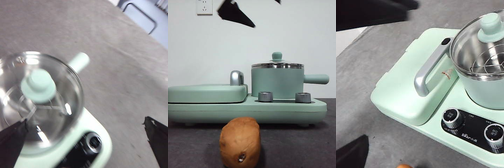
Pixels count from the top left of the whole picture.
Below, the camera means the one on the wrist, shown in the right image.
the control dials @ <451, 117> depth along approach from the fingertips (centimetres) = 22.5
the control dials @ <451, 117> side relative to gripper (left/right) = right
